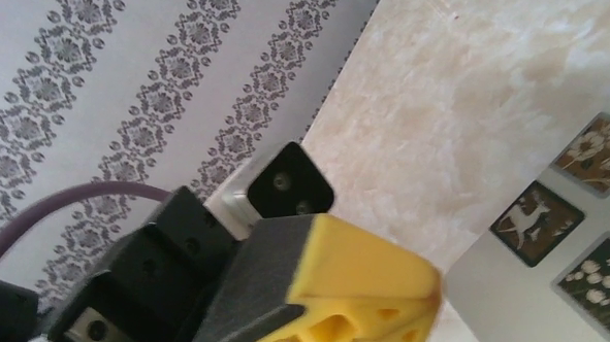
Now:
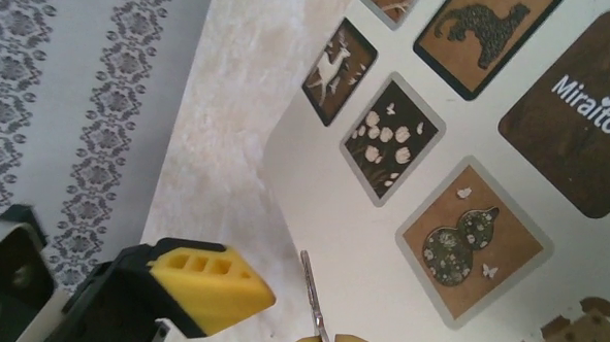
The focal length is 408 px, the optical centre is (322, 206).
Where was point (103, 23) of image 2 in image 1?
[262, 45]
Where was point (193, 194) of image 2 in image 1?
hidden
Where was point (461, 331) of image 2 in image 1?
out of view
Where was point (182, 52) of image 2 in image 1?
[316, 81]
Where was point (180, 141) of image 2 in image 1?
hidden
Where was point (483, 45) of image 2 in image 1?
out of view
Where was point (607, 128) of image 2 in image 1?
out of view
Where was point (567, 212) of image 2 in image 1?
out of view
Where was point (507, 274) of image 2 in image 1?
out of view
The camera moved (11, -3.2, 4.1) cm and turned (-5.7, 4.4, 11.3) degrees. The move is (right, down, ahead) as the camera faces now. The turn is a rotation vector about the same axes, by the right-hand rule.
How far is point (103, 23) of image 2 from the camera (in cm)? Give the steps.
Same point in image 1: (262, 45)
Lens distortion: small
With the camera's turn undone = (262, 45) rotated by (5.7, -4.4, -11.3) degrees = (190, 12)
Disparity in x = 190 - 103 = 87 px
Pixels from centre = 190 - 322 = -132 px
Depth = (focal length * move right - pixels from centre * move ahead) / disparity = (408 * 11 - (-132) * 4.1) / 87 = (4488 - (-541.2)) / 87 = 5029.2 / 87 = 57.8 cm
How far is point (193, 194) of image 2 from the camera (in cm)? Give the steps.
Same point in image 1: hidden, so can't triangulate
Depth: about 50.2 cm
